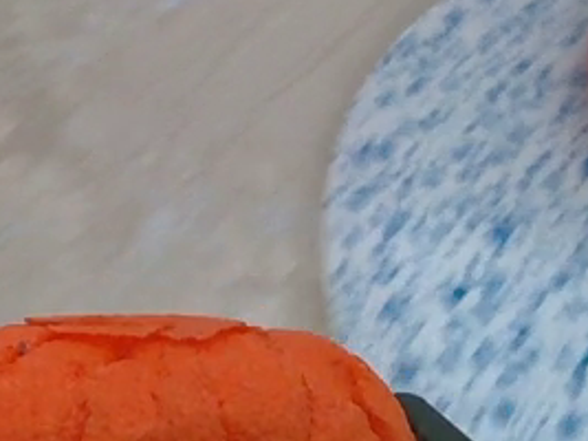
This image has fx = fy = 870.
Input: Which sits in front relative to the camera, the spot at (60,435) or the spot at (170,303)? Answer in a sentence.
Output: Between the spot at (60,435) and the spot at (170,303), the lens is nearest to the spot at (60,435).
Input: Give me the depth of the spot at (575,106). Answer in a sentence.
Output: Relative to the camera, the spot at (575,106) sits at a depth of 33.3cm.
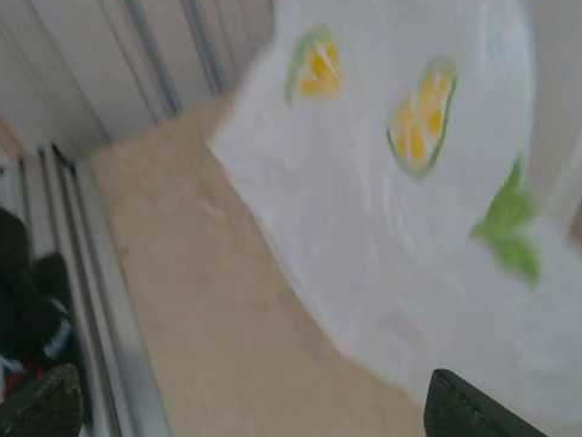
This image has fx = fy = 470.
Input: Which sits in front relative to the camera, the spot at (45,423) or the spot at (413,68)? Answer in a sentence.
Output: Between the spot at (45,423) and the spot at (413,68), the lens is nearest to the spot at (45,423).
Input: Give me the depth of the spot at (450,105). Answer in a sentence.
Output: Relative to the camera, the spot at (450,105) sits at a depth of 24.0cm.
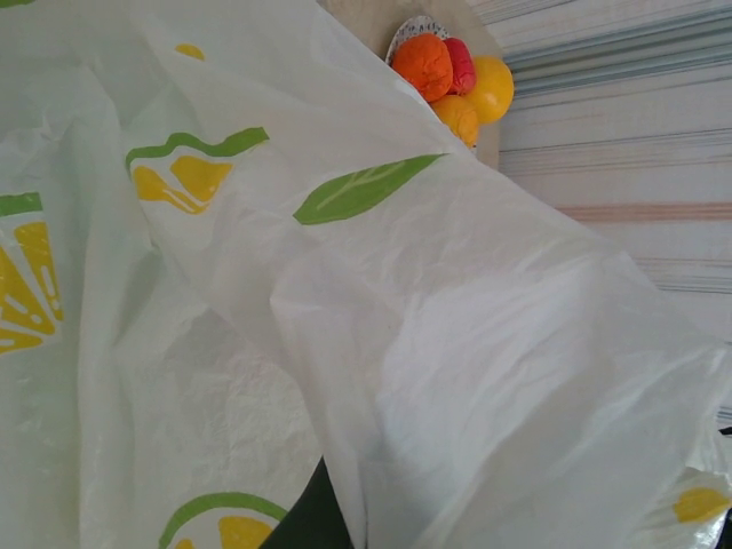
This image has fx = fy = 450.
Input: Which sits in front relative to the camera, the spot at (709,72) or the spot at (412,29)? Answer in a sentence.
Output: Between the spot at (709,72) and the spot at (412,29), the lens is nearest to the spot at (412,29).
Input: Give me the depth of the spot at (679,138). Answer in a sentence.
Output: Relative to the camera, the spot at (679,138) sits at a depth of 66.8cm.
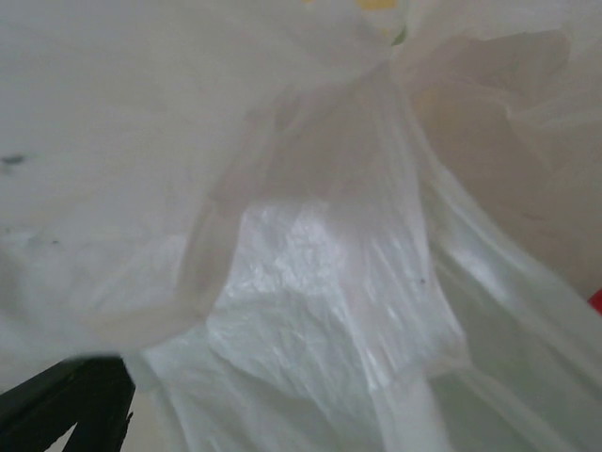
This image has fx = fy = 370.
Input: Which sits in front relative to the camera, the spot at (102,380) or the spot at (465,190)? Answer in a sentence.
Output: Between the spot at (102,380) and the spot at (465,190), the lens is nearest to the spot at (102,380).
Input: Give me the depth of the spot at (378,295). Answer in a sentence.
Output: Relative to the camera, the spot at (378,295) sits at a depth of 18.7cm.
